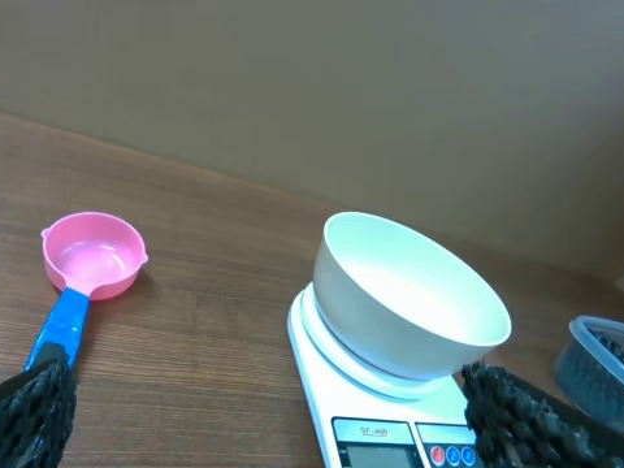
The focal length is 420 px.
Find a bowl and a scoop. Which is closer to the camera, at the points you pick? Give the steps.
Bowl: pixel (376, 264), depth ~ 41.7 cm
Scoop: pixel (95, 258), depth ~ 34.9 cm
Comparison: 34.9 < 41.7
Answer: scoop
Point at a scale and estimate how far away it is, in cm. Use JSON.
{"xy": [390, 424], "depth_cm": 30.4}
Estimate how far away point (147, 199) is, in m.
0.477
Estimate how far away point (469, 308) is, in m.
0.376
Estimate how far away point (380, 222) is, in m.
0.409
